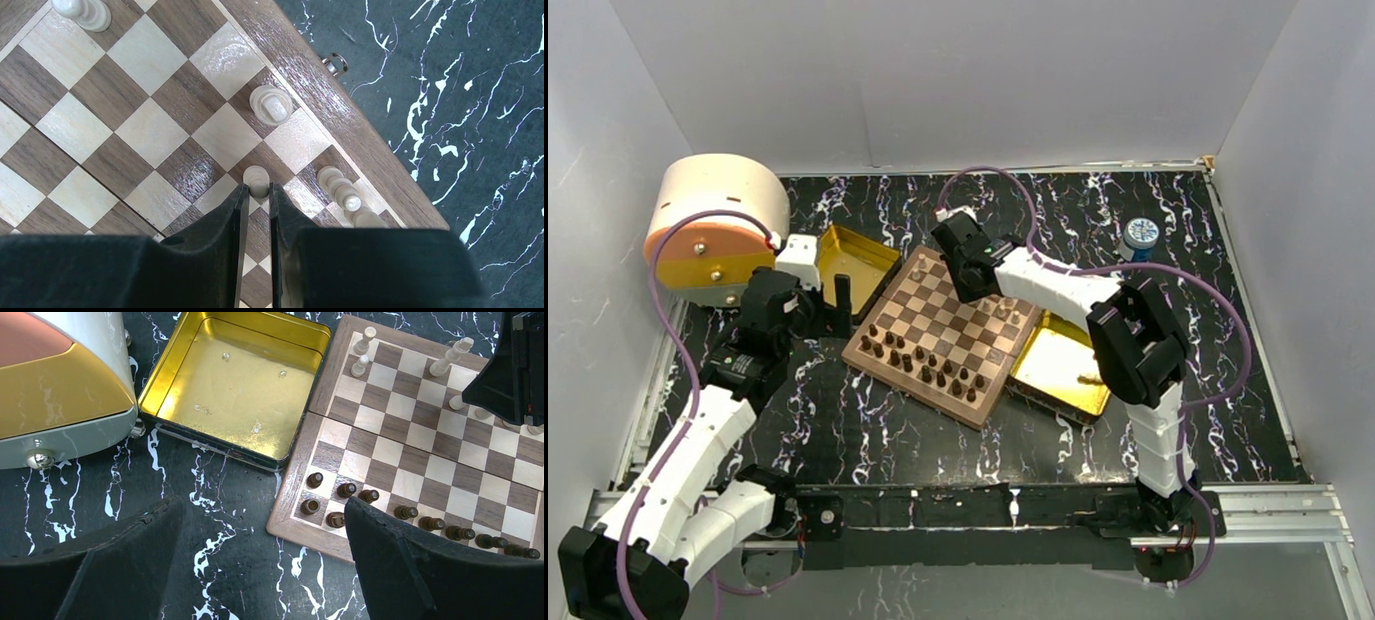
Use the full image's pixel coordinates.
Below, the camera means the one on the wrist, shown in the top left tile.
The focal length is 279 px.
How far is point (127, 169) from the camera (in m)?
0.163
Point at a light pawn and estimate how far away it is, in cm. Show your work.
Pixel: (256, 176)
Opposite edges: (248, 167), (266, 196)
Span in the image = √((266 - 248)² + (196 - 167)²) = 34 px
Real span ≈ 2.0 cm
Depth = focal length × real span / span in the image = 279 × 2.0 / 34 = 16.4 cm
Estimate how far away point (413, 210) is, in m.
0.190
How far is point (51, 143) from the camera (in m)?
0.155
